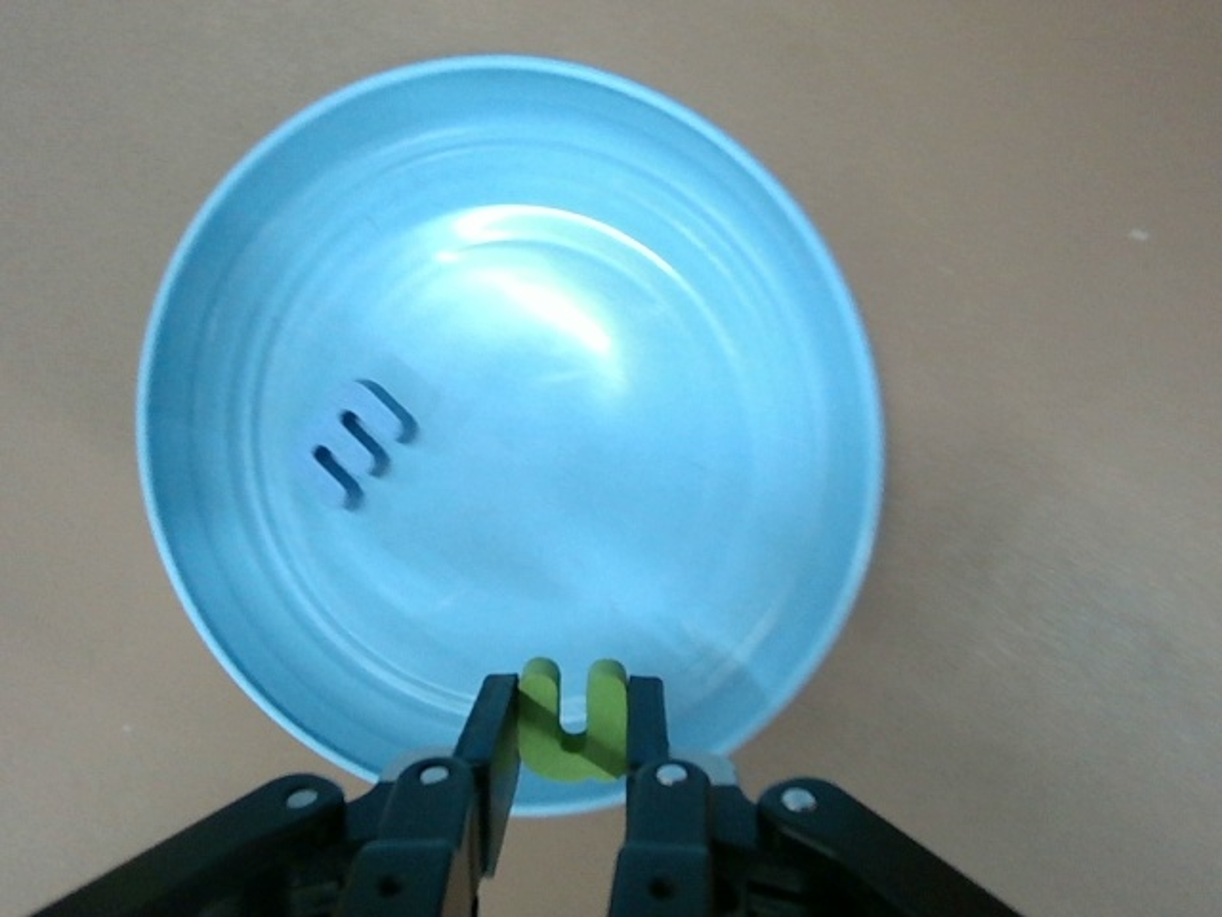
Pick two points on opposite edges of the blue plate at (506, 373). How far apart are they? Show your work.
Actual size ≈ 19.6 cm
Edges: (138, 437), (875, 385)
Size in pixels = √((875 − 138)² + (437 − 385)²) = 739 px
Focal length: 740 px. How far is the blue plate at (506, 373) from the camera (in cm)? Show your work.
Depth = focal length × actual size / size in pixels = 740 × 19.6 / 739 = 19.6 cm
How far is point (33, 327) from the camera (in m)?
0.231
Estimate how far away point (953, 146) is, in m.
0.193
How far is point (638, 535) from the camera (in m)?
0.212
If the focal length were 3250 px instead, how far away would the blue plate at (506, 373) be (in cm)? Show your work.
Depth = focal length × actual size / size in pixels = 3250 × 19.6 / 739 = 86.2 cm
